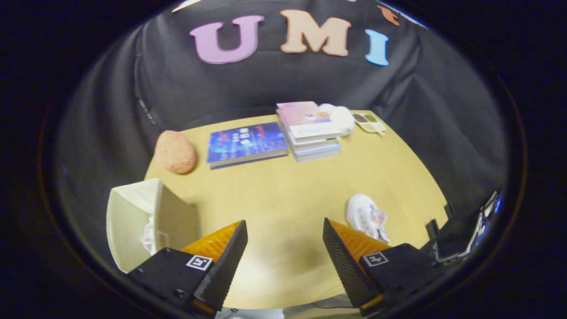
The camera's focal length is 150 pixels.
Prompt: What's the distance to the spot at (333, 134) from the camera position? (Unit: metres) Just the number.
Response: 0.470

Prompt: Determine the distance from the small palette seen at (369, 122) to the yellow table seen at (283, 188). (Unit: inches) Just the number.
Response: 22.9

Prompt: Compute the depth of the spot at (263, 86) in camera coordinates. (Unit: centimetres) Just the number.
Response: 67.4

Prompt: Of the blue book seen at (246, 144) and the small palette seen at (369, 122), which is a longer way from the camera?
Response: small palette

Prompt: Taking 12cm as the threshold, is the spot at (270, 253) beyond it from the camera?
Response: yes

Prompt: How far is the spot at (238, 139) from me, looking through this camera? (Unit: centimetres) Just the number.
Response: 52.1

